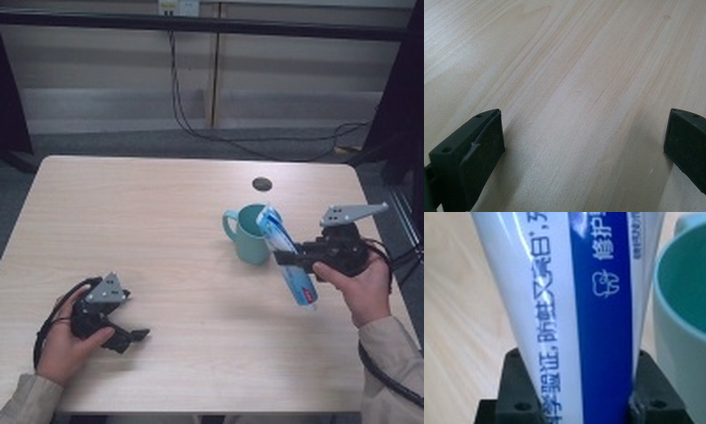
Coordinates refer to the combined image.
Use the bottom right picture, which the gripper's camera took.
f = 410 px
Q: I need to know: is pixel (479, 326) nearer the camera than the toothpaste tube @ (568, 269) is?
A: No
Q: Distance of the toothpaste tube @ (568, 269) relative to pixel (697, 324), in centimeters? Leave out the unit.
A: 17.8
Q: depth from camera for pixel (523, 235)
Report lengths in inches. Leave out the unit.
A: 3.1
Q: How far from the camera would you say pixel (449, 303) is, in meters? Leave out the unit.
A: 0.348
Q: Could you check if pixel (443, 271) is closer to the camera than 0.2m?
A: No
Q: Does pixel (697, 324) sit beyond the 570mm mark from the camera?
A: No
